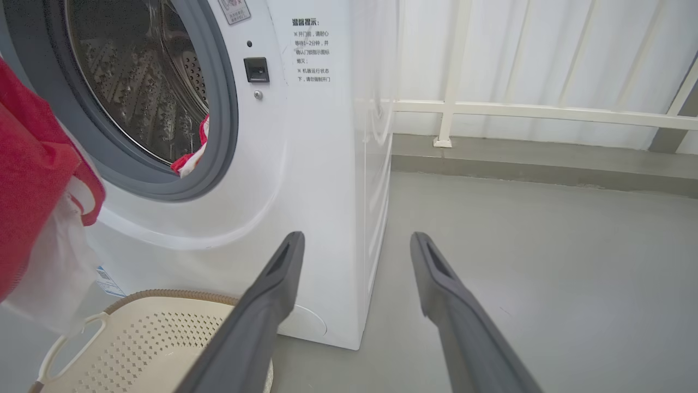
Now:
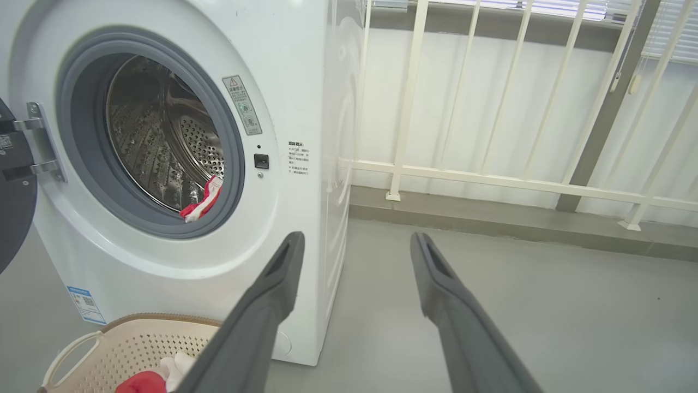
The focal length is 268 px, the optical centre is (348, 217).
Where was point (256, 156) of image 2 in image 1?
[248, 62]
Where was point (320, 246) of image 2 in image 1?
[357, 203]
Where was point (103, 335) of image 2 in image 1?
[109, 316]
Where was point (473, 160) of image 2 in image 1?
[547, 89]
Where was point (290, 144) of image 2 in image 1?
[295, 24]
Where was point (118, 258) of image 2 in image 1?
[115, 227]
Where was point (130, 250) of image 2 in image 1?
[127, 217]
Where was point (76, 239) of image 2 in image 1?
hidden
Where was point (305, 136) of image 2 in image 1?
[318, 6]
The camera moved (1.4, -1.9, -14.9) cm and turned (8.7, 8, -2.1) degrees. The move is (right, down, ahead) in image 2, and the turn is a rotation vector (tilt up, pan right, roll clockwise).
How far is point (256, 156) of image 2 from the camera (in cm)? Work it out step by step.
Same point in image 1: (248, 62)
Lens distortion: small
Corrected for the turn = (248, 62) rotated by (-8.7, -8, 2.1) degrees = (217, 101)
Parallax in y = 101 - 156 = -55 px
Pixels from centre = 101 - 217 = -116 px
Depth = (focal length * move down - pixels from centre * move ahead) / parallax = (268 * (-1.9) - (-116) * (-14.9)) / (-55) = (-509.2 - 1728.4) / (-55) = -2237.6 / (-55) = 40.7 cm
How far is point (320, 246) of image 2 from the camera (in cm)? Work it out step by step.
Same point in image 1: (357, 203)
Lens distortion: small
Corrected for the turn = (357, 203) rotated by (-8.7, -8, 2.1) degrees = (319, 244)
Parallax in y = 244 - 246 = -2 px, too small to triangulate
Depth ≈ 45.5 cm
